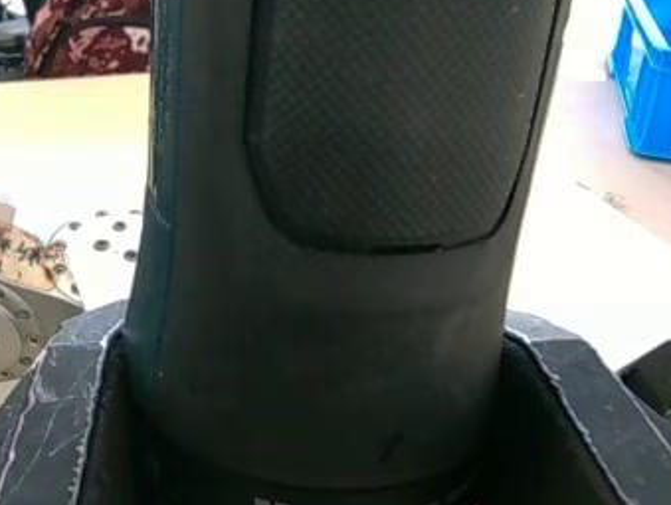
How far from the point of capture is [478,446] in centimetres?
7.8

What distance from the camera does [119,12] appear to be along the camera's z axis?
829 mm

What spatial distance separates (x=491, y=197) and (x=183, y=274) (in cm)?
2.6

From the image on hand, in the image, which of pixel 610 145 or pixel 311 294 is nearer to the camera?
pixel 311 294

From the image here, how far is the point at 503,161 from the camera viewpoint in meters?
0.064

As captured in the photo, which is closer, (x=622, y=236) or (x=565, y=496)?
(x=565, y=496)

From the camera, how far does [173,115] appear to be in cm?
6.2

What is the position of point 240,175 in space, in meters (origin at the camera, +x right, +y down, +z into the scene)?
(-0.007, -0.006, 0.060)

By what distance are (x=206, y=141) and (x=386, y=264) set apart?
0.057ft

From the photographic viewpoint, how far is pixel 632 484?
0.063 m

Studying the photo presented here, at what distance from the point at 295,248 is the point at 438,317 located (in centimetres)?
1.4

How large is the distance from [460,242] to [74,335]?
0.040 meters

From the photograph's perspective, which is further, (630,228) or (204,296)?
(630,228)

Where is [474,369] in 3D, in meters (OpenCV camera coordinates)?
(0.012, 0.011, 0.073)

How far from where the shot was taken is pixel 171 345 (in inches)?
2.72

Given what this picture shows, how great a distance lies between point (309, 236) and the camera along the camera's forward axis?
61mm

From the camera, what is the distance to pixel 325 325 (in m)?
0.064

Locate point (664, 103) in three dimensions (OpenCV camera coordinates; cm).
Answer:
(22.0, -10.1, 54.9)

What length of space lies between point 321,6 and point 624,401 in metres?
0.044

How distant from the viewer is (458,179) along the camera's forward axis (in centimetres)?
6.2
